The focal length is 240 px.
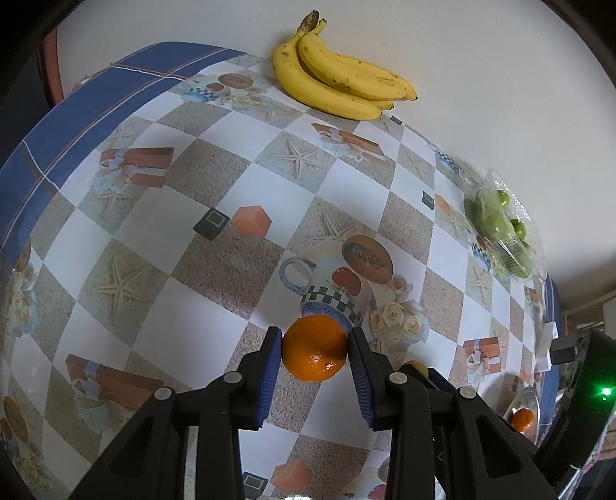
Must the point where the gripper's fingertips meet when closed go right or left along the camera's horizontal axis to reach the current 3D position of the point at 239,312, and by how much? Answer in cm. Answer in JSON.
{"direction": "left", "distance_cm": 5.0}

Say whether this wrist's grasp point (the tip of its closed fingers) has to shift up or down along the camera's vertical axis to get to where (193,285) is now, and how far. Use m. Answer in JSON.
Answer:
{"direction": "up", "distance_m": 0.024}

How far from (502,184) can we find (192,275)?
467 mm

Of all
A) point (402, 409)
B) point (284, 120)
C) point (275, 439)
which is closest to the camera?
point (402, 409)

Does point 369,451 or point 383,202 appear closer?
point 369,451

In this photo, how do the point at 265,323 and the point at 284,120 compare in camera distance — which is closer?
the point at 265,323

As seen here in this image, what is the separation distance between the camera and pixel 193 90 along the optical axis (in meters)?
0.210

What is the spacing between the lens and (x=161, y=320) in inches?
5.44

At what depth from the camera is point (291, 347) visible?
0.113 m

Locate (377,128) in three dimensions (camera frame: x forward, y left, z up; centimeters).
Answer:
(29.0, -9.5, 20.7)

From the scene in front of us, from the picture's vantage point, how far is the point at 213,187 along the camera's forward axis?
179 mm

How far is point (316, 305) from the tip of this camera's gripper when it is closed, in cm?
4.8

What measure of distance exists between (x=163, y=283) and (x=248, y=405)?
122 millimetres

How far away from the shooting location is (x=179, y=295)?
0.148m

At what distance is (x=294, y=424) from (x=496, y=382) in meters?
0.273

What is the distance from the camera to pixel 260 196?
0.190 metres

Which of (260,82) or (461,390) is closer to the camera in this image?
(461,390)

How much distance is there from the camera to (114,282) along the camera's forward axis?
0.132 m

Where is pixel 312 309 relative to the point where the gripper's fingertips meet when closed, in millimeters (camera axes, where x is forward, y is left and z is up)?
(46, -1, 6)

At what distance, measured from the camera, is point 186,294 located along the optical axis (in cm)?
15.0

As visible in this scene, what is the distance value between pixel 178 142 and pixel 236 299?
16.8cm

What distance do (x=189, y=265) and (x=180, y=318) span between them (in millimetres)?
38

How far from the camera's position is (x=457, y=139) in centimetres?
31.1

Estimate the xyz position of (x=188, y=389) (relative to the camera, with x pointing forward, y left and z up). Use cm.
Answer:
(13.0, 8.3, -8.0)

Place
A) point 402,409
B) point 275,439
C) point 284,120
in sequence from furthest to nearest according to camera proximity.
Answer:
point 284,120 > point 275,439 > point 402,409

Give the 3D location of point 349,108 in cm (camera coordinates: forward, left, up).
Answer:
(25.1, -4.8, 21.0)

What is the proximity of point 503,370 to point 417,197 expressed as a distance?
0.271 metres
